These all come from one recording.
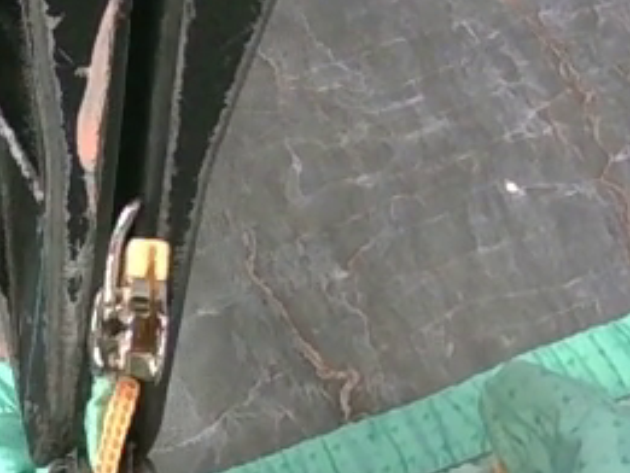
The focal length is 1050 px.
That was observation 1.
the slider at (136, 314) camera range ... 5 inches
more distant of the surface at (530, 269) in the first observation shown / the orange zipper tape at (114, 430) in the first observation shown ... The surface at (530, 269) in the first observation shown
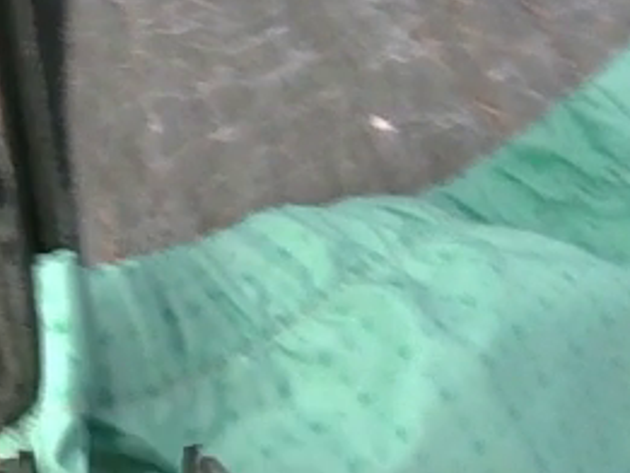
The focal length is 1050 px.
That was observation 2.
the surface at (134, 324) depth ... 7 inches
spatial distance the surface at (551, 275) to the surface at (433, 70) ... 5 inches
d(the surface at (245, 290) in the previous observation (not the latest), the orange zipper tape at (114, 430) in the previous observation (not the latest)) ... 7 inches
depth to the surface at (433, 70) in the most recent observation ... 12 inches
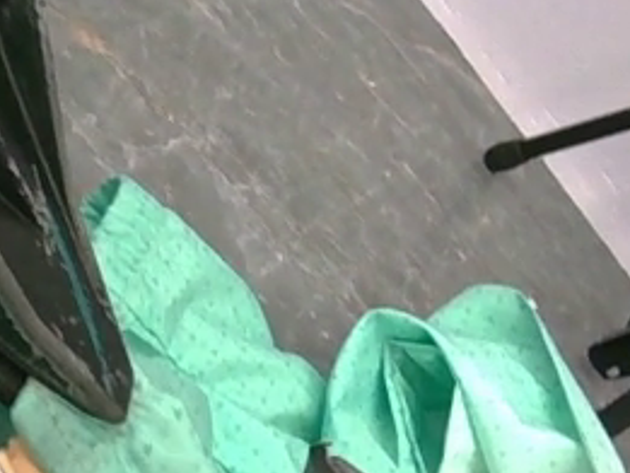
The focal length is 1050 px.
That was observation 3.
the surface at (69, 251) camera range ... 7 inches
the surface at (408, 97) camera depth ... 26 inches
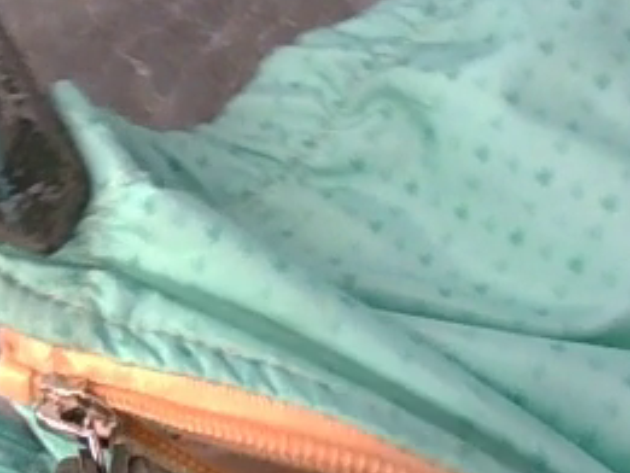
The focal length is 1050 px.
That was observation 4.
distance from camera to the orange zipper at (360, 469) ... 5 inches
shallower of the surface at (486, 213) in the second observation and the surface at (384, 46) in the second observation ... The surface at (486, 213) in the second observation
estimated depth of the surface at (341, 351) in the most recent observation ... 6 inches
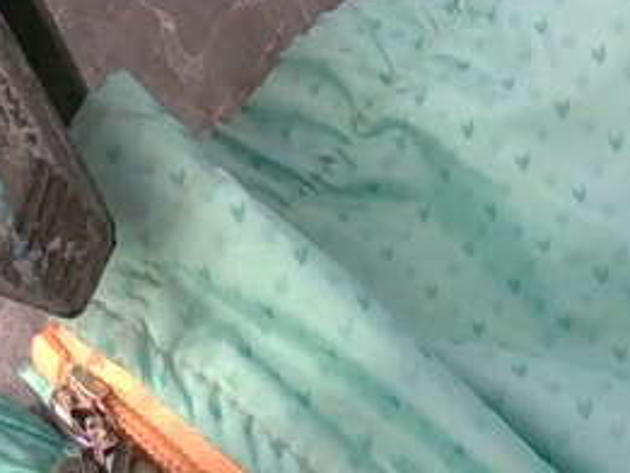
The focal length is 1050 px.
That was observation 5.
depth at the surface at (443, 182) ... 7 inches
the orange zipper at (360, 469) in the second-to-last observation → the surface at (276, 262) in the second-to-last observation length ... 1 inch
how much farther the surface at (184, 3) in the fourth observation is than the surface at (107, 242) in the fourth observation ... 5 inches
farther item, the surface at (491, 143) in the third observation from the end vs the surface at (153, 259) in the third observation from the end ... The surface at (491, 143) in the third observation from the end
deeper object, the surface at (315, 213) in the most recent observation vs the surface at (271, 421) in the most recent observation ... The surface at (315, 213) in the most recent observation
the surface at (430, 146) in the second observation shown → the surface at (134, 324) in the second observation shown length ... 6 inches
